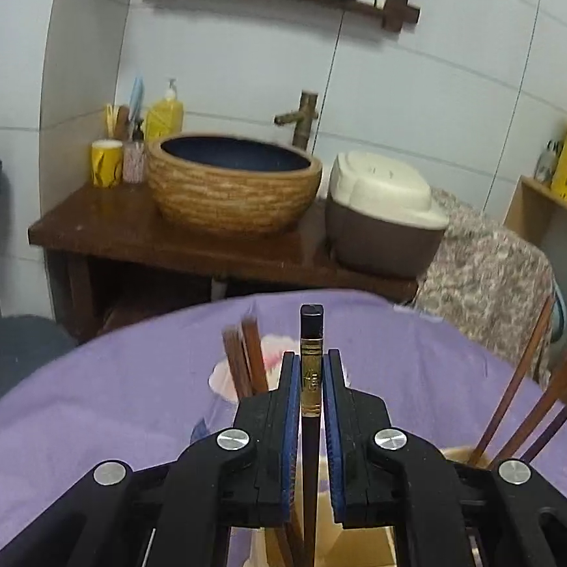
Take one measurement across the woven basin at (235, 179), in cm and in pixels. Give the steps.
Real span ≈ 34.7 cm
Opposite edges: (144, 179), (316, 194)
Span in the image = √((316 - 144)² + (194 - 179)²) = 173 px
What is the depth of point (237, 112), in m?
1.029
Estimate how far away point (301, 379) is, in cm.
11.2
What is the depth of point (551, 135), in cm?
112.5
